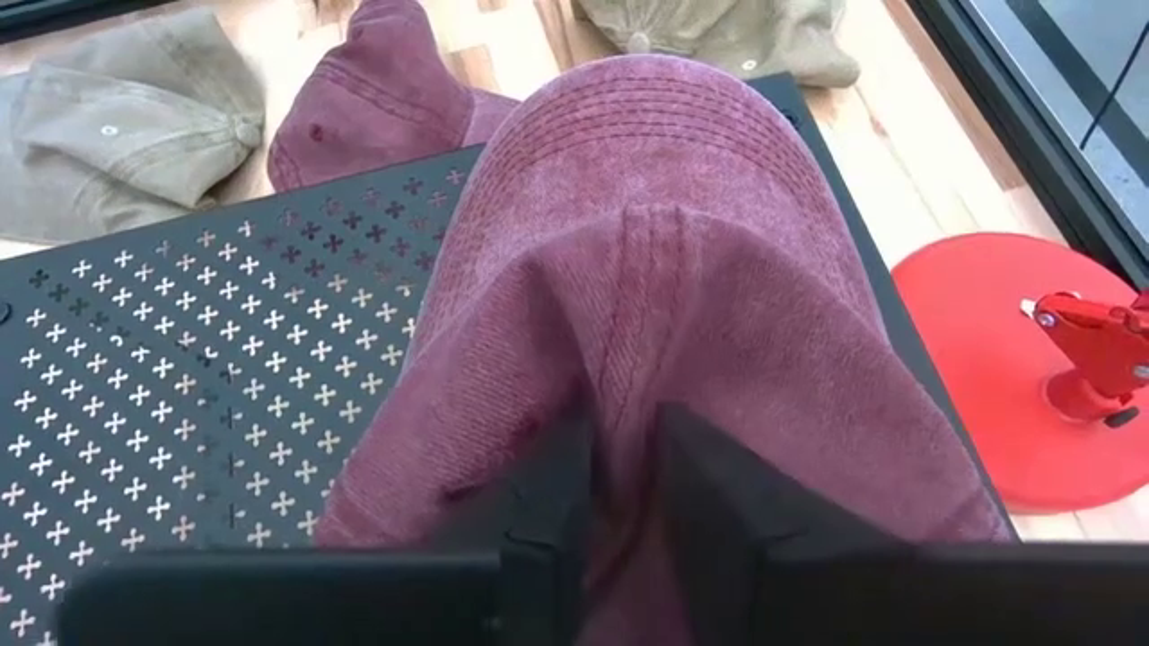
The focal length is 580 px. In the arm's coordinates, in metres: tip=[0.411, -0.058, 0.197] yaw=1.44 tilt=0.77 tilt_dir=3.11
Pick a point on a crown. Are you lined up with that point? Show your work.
Crown: pixel (623, 404)
Spot straight below the gripper: (626, 425)
Error right in the image ≈ -0.001 m
Error up in the image ≈ 0.000 m
Image right, in the arm's axes = (cos(yaw), sin(yaw)) = (cos(1.44), sin(1.44)) = (0.130, 0.991)
Image up, in the arm's axes = (-sin(yaw), cos(yaw)) = (-0.991, 0.130)
Move = error right * image right + error up * image up = -0.001 * (0.130, 0.991) + 0.000 * (-0.991, 0.130) = (0.000, -0.001) m
New position = tip + move = (0.411, -0.058) + (0.000, -0.001) = (0.411, -0.059) m
Length of the move = sqrt(0.000^2 + (-0.001)^2) = 0.001 m
Lined up (within 0.02 m)? 0.001 < 0.02, so yes
